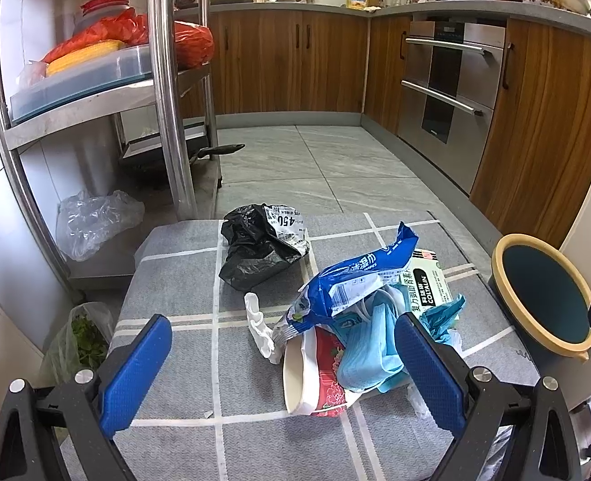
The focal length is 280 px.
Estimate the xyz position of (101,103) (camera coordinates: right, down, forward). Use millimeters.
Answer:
(-275, -197, 289)

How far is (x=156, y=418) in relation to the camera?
198mm

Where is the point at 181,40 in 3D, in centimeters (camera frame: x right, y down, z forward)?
(-19.9, -36.0, 37.2)

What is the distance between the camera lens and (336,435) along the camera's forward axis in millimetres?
203

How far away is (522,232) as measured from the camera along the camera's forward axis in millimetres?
592

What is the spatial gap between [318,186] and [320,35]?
102.4 centimetres

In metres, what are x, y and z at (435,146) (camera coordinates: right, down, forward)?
(0.569, -0.378, 0.978)

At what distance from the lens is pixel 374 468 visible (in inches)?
6.86

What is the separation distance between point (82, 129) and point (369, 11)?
5.133ft

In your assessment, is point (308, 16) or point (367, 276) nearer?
point (367, 276)

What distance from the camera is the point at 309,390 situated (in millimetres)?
195

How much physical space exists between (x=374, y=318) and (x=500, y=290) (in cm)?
23.0

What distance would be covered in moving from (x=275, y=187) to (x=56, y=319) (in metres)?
0.829

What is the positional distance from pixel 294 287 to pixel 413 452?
0.790 ft

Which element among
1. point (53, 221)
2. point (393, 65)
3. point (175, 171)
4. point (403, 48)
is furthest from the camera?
point (393, 65)

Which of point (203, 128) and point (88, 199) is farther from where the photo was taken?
point (203, 128)

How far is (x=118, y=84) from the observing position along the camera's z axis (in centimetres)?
28.4

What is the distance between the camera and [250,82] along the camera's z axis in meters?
1.425

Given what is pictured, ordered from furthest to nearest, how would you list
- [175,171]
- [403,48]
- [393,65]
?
[393,65] → [403,48] → [175,171]

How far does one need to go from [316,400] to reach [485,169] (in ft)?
2.842

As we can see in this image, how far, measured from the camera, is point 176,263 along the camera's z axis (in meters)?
0.366

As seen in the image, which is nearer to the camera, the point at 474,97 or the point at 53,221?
the point at 53,221

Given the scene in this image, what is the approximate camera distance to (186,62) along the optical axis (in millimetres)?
429
